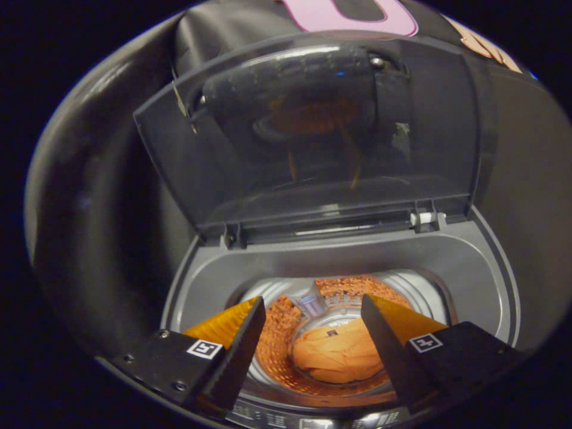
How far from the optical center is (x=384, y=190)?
180mm

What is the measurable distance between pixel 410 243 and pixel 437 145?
12.3cm

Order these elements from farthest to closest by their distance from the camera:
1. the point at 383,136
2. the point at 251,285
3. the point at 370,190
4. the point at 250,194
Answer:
the point at 251,285, the point at 250,194, the point at 370,190, the point at 383,136

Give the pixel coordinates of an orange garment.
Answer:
(336, 357)

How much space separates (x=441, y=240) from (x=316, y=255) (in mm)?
146

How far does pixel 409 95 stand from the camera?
0.348ft

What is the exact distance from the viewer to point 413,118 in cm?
12.0

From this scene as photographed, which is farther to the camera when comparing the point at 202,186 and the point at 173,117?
the point at 202,186

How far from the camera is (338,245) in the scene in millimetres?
202

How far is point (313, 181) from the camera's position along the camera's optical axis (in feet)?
0.621

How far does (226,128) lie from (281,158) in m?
0.064

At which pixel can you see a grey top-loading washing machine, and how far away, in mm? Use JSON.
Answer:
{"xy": [468, 262], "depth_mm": 128}

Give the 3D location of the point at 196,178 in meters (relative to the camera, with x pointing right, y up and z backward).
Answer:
(-0.103, 0.047, -0.205)

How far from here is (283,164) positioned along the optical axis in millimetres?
180

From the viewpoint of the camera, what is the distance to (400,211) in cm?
19.0

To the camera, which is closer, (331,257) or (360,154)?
(360,154)

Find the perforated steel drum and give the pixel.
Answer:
[280,322]

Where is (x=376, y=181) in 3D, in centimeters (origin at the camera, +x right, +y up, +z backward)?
(8.8, 3.8, -17.5)

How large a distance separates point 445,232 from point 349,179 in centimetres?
13.4

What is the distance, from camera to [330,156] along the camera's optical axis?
0.166 m
